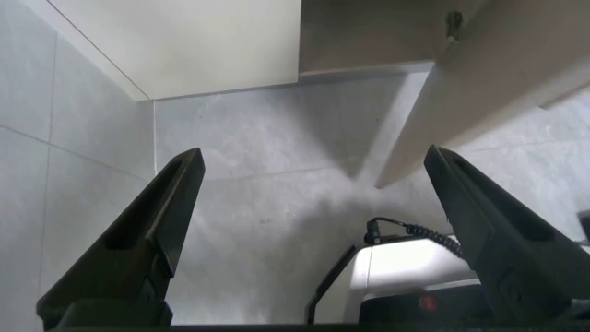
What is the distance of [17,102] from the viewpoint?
44.1 cm

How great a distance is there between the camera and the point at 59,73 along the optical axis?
53.5 cm

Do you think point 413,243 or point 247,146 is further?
point 247,146

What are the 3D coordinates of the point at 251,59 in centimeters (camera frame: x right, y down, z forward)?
(-9.4, -25.5, 69.8)

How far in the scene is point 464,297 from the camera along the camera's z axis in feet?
1.922

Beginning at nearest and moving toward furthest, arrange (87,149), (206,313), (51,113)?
(51,113) < (87,149) < (206,313)

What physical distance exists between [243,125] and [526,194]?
0.891 metres

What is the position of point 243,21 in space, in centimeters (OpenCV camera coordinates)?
(-9.2, -28.4, 57.6)

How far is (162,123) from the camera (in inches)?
35.51

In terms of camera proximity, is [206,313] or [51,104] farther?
[206,313]

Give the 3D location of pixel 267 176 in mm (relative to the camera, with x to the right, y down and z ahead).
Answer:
(-70, 21, 883)

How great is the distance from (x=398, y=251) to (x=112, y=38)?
691 millimetres

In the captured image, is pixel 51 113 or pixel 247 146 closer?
pixel 51 113

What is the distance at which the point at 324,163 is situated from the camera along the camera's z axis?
893mm

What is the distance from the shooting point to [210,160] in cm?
88.0

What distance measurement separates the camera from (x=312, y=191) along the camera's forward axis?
2.882 ft

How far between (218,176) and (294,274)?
0.353 m

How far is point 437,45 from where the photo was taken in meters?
0.809

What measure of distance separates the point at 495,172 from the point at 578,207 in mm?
272

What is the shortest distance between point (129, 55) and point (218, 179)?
388 millimetres

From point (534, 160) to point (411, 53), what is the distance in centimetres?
53.0

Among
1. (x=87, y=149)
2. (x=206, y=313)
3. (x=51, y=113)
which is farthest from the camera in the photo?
(x=206, y=313)

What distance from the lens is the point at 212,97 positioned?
919 mm
